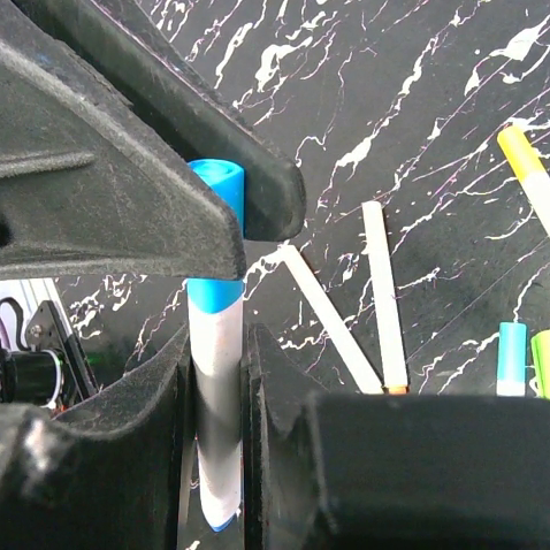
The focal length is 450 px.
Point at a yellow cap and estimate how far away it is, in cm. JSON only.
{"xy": [513, 142], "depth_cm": 24.3}
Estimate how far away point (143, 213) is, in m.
0.085
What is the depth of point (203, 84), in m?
0.095
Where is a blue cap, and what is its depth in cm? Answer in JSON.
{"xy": [513, 334], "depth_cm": 23.2}
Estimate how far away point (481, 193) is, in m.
0.258
